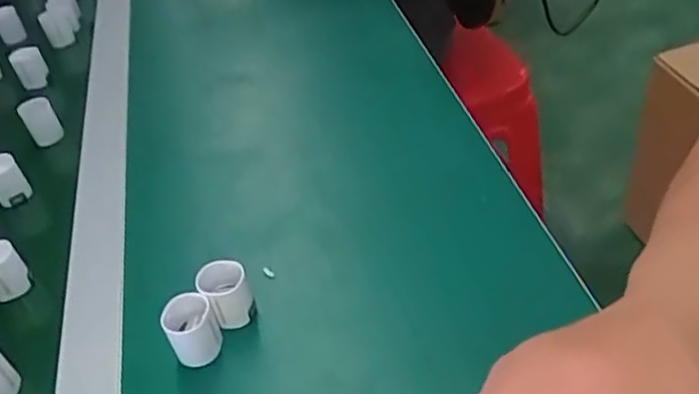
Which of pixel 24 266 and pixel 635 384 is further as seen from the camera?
pixel 24 266

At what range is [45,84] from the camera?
0.709 m

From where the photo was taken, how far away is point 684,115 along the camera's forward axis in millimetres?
1221

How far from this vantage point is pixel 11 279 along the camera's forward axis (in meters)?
0.485

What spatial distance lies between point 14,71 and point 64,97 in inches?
2.15

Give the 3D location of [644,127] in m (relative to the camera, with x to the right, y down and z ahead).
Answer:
(0.542, -0.128, 1.238)

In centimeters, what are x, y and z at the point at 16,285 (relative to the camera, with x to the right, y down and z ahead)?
(-24.2, 6.4, 48.9)

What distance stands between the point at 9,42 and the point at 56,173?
11.16 inches

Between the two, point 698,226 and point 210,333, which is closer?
point 698,226

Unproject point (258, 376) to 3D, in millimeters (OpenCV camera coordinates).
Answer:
(-56, 111, 416)

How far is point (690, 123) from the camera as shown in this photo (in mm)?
1221

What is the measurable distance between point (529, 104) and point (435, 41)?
19.3 cm

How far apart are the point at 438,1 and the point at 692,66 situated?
0.529m

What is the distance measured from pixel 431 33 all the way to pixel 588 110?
95.2 centimetres

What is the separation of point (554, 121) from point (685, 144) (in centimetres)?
61.1

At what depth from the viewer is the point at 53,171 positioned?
628mm

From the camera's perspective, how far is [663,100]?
4.039ft

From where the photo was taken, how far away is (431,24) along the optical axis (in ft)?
3.497

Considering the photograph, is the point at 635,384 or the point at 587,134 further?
the point at 587,134

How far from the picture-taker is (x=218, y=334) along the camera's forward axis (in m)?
0.417

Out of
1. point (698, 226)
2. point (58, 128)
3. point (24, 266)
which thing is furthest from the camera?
point (58, 128)

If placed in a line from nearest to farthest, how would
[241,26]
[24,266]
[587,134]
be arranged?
1. [24,266]
2. [241,26]
3. [587,134]

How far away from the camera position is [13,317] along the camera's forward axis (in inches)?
19.57
